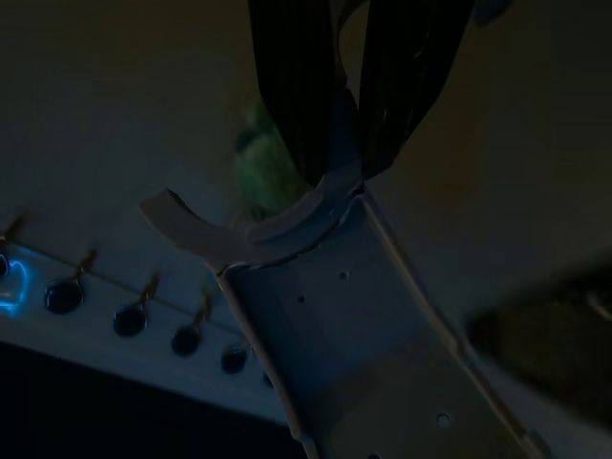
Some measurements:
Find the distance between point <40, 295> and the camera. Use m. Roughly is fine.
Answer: 0.22 m
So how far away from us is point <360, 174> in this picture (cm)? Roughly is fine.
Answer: 10 cm
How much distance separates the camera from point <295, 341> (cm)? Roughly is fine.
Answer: 11 cm
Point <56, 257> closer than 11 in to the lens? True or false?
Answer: true
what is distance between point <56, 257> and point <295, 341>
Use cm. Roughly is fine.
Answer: 18 cm
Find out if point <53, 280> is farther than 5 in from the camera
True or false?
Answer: true
